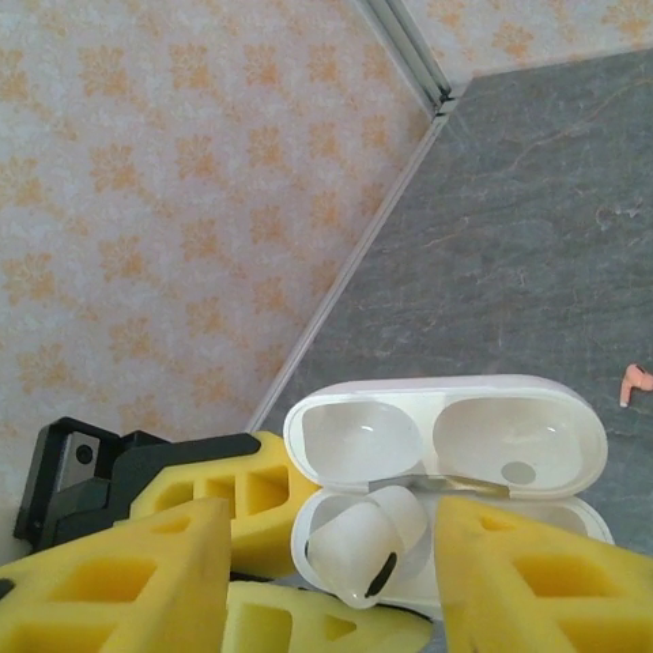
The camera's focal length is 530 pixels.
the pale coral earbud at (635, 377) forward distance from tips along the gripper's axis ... 26.5 centimetres
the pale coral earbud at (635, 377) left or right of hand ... Right
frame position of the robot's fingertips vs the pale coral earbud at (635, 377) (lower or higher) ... Lower
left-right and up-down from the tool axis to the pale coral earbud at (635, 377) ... 22.4 centimetres to the right, 13.5 centimetres down
